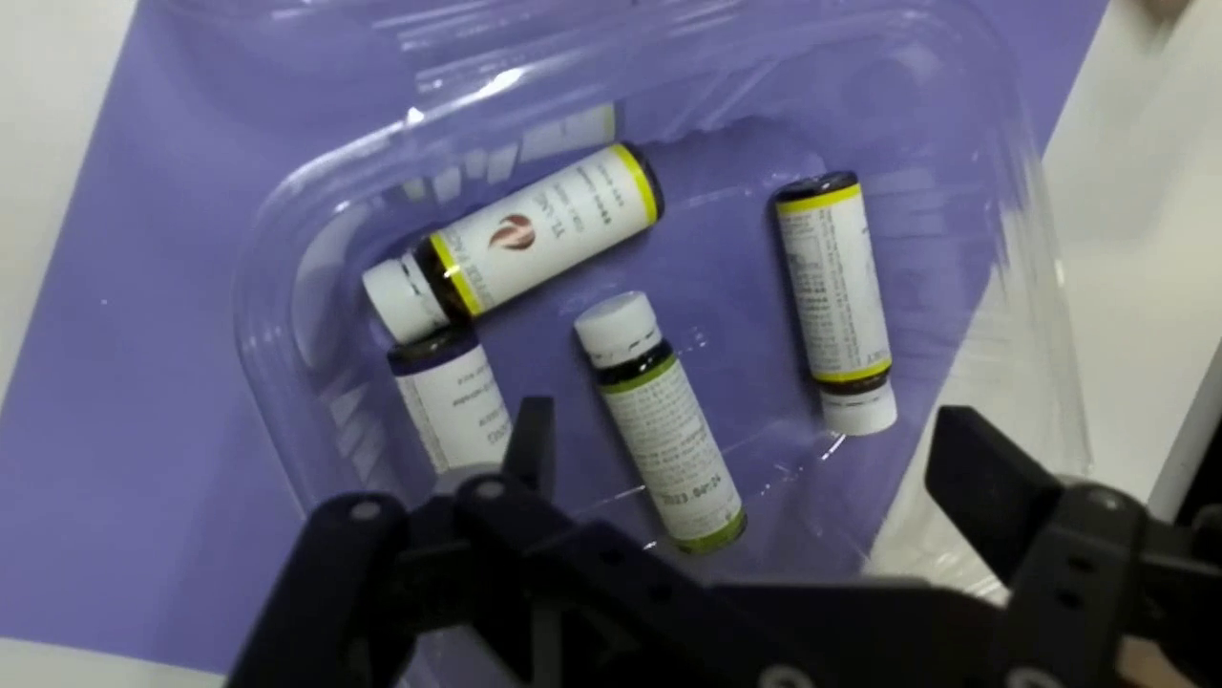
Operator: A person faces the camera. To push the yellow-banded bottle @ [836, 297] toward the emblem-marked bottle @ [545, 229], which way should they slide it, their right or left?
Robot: Right.
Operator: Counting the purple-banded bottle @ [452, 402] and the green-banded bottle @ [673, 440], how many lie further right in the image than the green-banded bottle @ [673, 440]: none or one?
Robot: None.
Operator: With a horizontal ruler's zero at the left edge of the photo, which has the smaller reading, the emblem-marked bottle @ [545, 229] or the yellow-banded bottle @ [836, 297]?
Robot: The emblem-marked bottle.
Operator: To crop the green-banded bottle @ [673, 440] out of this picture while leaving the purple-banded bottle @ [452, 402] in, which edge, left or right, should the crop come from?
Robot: Right.
